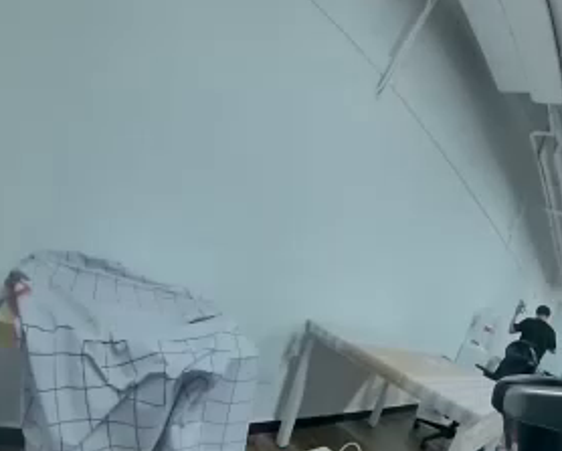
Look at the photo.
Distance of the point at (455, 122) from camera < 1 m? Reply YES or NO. NO
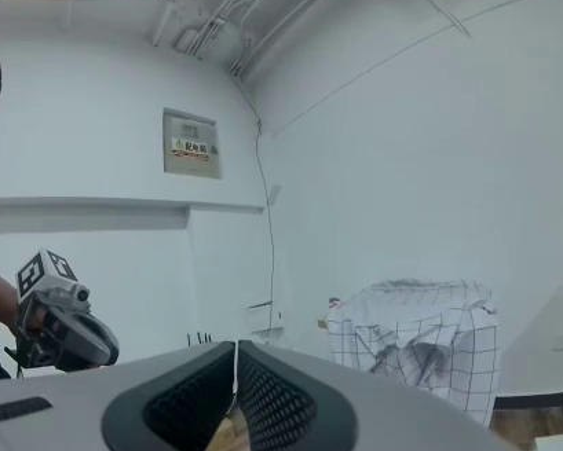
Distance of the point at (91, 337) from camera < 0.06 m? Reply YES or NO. NO
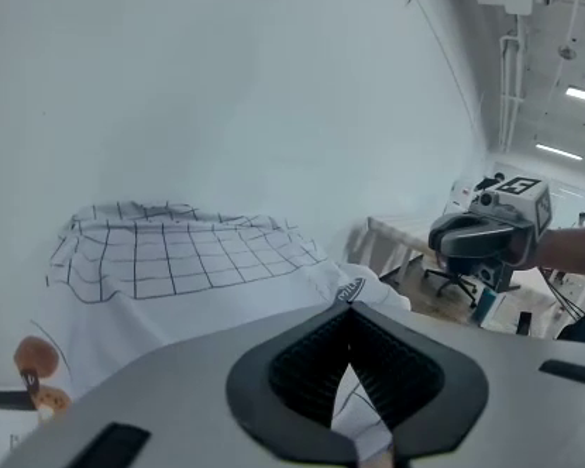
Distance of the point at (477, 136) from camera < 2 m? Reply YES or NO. NO
